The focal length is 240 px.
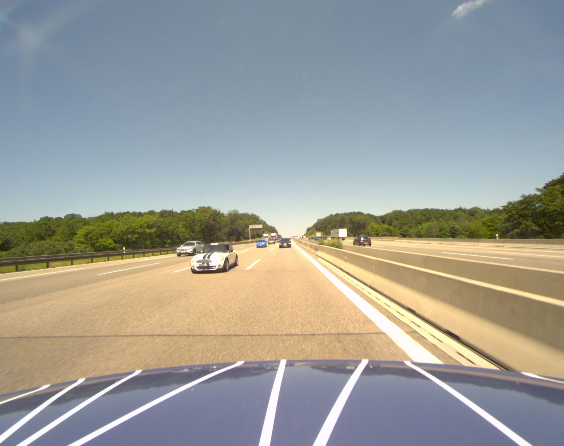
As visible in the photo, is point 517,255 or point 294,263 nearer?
point 294,263

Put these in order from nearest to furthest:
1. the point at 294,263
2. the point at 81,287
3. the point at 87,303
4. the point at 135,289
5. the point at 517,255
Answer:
the point at 87,303, the point at 135,289, the point at 81,287, the point at 294,263, the point at 517,255

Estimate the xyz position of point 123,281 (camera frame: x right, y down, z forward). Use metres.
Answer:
(-6.74, 2.50, 10.15)

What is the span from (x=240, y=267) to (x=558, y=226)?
6519 centimetres

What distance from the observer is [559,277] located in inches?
316

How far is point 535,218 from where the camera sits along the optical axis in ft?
153

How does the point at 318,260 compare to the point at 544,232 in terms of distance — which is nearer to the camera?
the point at 318,260

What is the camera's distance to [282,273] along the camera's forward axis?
11.0 metres

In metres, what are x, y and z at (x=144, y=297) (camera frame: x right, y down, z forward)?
(-4.12, 2.22, 7.10)

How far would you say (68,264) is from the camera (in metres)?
21.9

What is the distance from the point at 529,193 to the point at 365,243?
4391 cm

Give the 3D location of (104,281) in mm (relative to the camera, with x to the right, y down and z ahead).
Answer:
(-7731, 2557, 10409)

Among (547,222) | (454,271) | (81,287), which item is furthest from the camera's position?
(547,222)

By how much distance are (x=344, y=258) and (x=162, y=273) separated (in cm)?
913

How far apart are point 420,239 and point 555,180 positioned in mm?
36140

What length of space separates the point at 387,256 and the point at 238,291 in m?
6.47

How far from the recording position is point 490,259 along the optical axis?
13580mm

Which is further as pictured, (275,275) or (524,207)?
(524,207)

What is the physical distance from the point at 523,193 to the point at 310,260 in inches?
2486

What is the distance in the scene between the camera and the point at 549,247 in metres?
21.1

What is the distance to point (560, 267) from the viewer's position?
10.4 metres

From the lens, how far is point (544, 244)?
72.2 ft

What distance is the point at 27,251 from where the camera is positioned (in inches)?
2811
